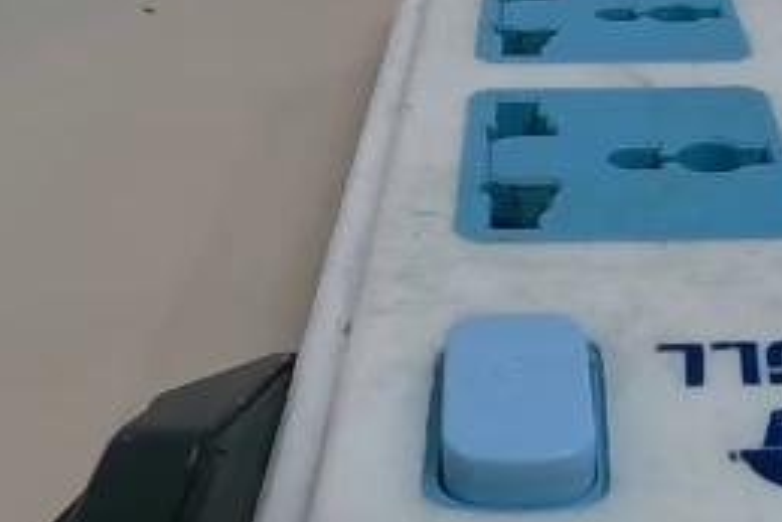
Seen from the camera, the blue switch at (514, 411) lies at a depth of 8.1 cm.
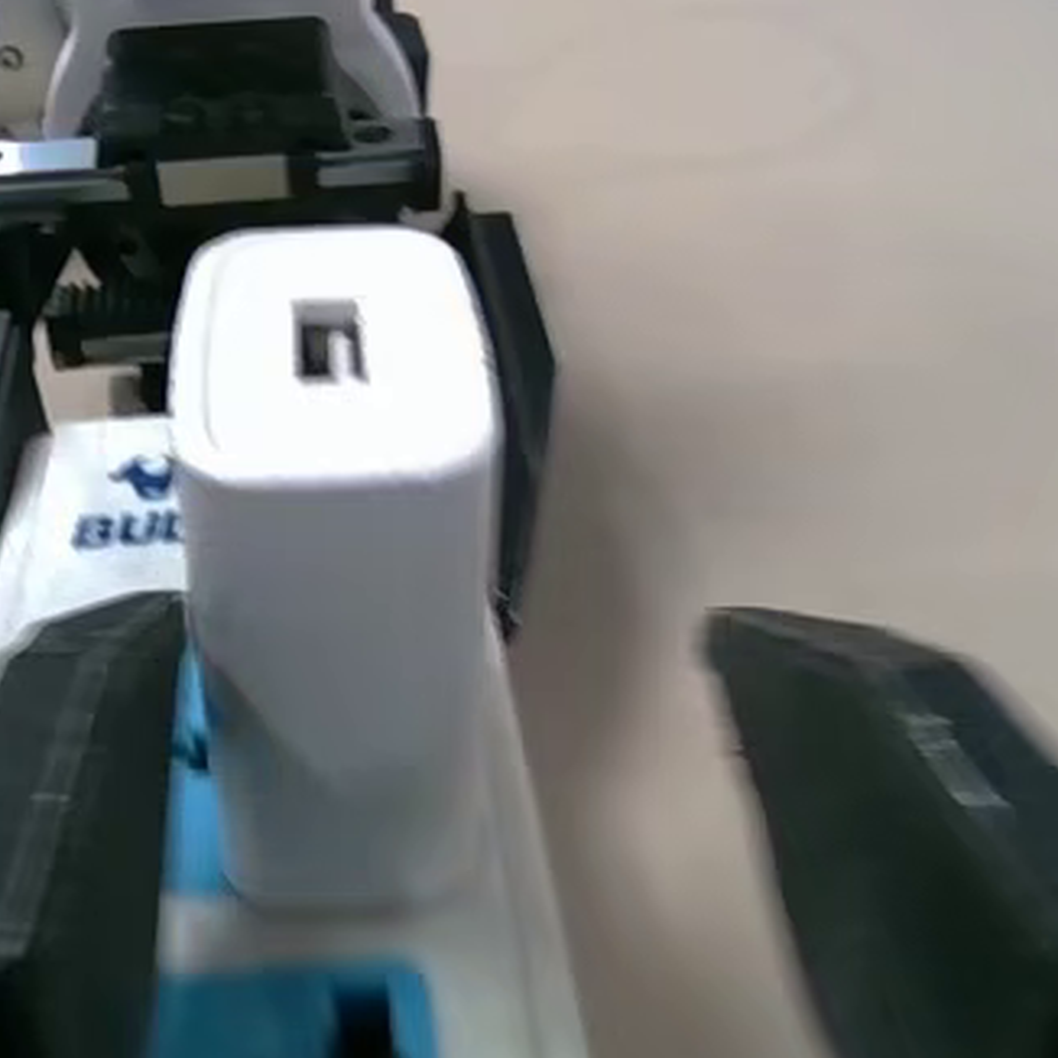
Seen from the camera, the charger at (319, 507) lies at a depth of 9.6 cm.
